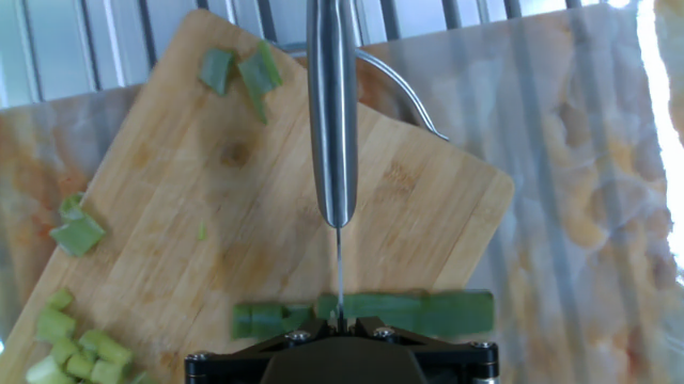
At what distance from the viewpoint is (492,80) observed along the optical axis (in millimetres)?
317

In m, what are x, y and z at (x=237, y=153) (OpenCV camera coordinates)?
(-0.068, -0.029, 0.303)

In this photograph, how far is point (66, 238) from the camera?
0.987 feet

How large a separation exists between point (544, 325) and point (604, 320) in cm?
3.9

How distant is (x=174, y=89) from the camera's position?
303 mm

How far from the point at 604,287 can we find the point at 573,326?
33 mm

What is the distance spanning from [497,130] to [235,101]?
0.170 m

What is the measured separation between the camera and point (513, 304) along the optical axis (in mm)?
316

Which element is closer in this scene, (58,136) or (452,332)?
(452,332)

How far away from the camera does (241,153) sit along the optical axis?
0.303 m

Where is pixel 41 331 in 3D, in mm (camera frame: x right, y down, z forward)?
(-188, 82, 298)

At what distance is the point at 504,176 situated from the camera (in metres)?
0.302

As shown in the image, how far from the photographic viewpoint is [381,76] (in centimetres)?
31.7

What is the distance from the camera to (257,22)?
1.050 feet

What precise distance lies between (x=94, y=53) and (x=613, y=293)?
37.7 cm
